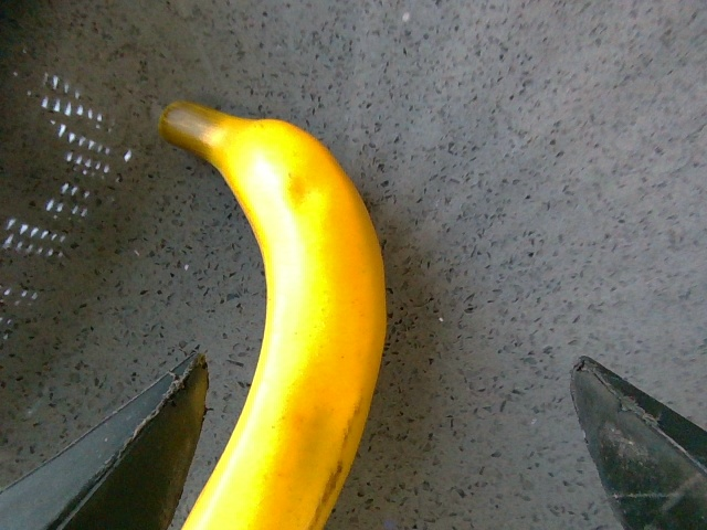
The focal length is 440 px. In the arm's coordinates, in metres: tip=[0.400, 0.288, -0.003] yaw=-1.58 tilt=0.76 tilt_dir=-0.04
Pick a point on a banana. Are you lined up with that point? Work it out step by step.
Banana: at (283, 466)
Spot straight below the gripper: (376, 370)
Gap right in the image ≈ -0.025 m
Gap up in the image ≈ -0.026 m
Image right, in the arm's axes = (cos(yaw), sin(yaw)) = (cos(-1.58), sin(-1.58)) = (-0.009, -1.000)
Image up, in the arm's axes = (-sin(yaw), cos(yaw)) = (1.000, -0.009)
Move = gap right × image right + gap up × image up = -0.025 × (-0.009, -1.000) + (-0.026) × (1.000, -0.009) = (-0.026, 0.025) m
Target = tip + move = (0.400, 0.288) + (-0.026, 0.025) = (0.374, 0.313) m
Length of the move = √((-0.026)² + 0.025²) = 0.036 m
Lined up (within 0.02 m)? 0.036 ≥ 0.02, so no
